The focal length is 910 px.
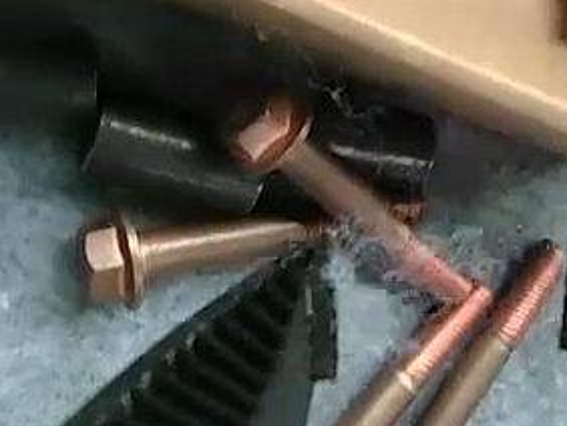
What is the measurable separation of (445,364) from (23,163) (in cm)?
10.3

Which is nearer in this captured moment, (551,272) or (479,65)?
(479,65)

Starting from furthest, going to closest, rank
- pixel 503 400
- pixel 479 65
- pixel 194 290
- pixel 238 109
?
pixel 503 400 → pixel 194 290 → pixel 238 109 → pixel 479 65

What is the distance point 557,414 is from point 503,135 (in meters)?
0.070

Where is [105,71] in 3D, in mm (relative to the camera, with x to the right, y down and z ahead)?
(-35, -28, 183)

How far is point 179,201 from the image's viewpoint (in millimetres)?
190

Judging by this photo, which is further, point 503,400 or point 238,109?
point 503,400

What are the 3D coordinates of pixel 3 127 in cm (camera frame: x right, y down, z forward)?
(-5.3, -1.7, 18.0)

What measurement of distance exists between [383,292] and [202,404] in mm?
111

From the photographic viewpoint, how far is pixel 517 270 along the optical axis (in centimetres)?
21.5

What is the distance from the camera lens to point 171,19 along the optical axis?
186 millimetres

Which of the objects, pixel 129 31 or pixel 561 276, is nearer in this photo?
pixel 129 31

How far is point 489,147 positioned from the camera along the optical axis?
0.685 ft

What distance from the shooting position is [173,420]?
3.85 inches

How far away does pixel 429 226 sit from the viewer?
0.681ft

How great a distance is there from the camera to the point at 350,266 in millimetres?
204

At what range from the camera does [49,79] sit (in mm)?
167

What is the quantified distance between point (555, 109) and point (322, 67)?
59 millimetres

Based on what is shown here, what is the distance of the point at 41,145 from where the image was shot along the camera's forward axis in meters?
0.182

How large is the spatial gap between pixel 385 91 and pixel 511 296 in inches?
2.24

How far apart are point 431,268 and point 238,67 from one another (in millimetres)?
63

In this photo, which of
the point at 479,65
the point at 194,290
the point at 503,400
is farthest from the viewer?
the point at 503,400

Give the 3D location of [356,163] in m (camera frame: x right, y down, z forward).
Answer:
(0.015, -0.010, 0.187)
